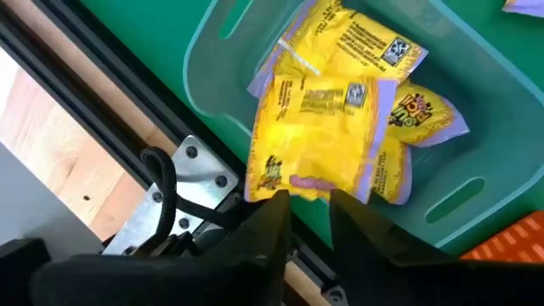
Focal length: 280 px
Could you tell me the width of the yellow candy packet at (320,127) (centimeters)?
7.1cm

